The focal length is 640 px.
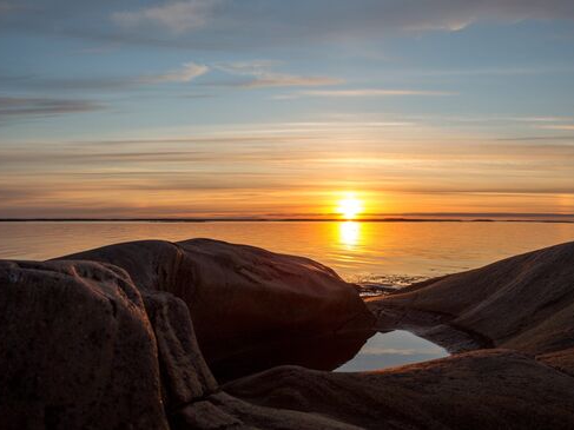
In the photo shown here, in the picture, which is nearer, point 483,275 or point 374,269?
point 483,275

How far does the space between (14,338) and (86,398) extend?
46cm

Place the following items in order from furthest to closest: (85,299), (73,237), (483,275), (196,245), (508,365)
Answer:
(73,237)
(483,275)
(196,245)
(508,365)
(85,299)

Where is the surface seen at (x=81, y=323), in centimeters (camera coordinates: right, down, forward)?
(-106, 56, 339)

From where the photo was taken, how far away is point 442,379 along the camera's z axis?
5.36 meters

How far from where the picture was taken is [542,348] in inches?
277

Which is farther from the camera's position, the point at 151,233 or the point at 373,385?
the point at 151,233

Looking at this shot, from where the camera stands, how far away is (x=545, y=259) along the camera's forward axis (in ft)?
32.8

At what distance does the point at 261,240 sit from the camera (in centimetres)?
3832

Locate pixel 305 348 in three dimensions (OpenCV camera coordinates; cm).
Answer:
(27, 189, 908)

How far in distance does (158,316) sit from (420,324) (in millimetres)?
6974

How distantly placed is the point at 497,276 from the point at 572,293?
2429 millimetres

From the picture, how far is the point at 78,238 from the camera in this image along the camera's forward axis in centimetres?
3901

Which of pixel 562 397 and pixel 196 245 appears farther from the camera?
pixel 196 245

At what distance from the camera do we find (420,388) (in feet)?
16.8

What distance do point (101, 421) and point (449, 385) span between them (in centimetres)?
299

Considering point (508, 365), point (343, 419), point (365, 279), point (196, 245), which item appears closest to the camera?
point (343, 419)

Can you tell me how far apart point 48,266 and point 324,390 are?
2218 millimetres

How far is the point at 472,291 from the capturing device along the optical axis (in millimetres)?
11097

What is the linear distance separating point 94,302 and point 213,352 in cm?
502

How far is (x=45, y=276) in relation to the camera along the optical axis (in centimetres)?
342

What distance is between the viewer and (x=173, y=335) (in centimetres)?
432

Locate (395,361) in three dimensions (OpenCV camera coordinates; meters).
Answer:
(1.36, 1.84, 8.01)
